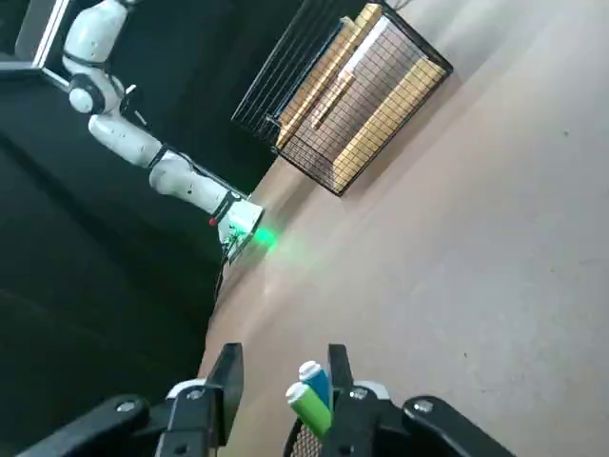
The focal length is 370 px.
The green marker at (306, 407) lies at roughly 152mm from the camera.
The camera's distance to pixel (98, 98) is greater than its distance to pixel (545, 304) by 838mm.
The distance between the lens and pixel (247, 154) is 1907mm.
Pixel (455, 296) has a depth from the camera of 317mm.
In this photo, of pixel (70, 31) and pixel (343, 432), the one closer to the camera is pixel (343, 432).
